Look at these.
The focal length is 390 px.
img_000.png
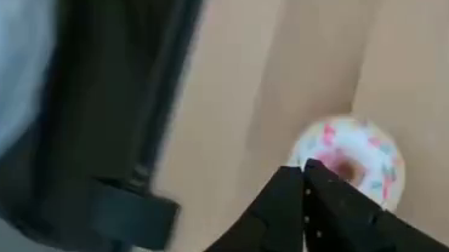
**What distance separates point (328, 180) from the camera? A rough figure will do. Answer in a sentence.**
It's roughly 9 cm from the lens.

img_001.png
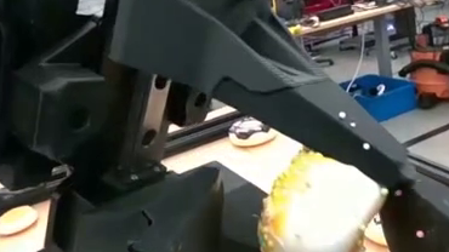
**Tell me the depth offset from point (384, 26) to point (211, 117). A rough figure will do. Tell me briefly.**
Looks like -217 cm.

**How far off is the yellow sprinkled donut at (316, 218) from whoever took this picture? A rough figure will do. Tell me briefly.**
Around 9 cm.

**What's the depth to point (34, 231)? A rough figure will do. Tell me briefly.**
55 cm from the camera.

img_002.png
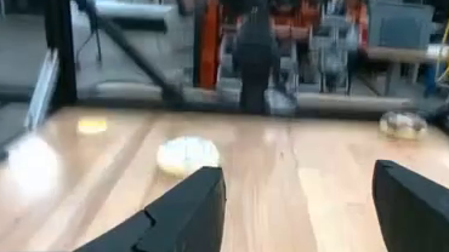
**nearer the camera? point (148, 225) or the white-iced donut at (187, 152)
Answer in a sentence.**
It looks like point (148, 225) is nearer.

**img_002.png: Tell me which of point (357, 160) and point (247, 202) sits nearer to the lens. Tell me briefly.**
Point (247, 202), by the look of it.

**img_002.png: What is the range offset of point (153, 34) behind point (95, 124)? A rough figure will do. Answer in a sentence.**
Depth difference is 265 cm.

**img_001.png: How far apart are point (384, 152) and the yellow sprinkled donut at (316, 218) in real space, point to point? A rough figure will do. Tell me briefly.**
Best guess: 2 cm.

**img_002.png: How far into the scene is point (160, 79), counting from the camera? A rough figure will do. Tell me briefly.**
About 74 cm.

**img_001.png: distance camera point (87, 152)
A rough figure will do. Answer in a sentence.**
I'd estimate 12 cm.

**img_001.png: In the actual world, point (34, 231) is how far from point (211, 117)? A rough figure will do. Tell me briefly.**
Best guess: 35 cm.

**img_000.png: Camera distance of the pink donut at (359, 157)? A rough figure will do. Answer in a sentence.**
It's about 14 cm away.

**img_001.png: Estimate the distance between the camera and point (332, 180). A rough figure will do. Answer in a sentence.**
It's roughly 9 cm from the lens.

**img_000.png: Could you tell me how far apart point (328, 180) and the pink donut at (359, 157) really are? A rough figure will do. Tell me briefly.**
Just about 6 cm.

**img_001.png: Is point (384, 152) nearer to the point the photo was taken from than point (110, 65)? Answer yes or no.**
yes

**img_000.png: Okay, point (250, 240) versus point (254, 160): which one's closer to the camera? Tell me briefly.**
Point (250, 240), by the look of it.

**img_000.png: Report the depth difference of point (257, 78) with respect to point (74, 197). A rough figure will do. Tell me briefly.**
Looks like -4 cm.

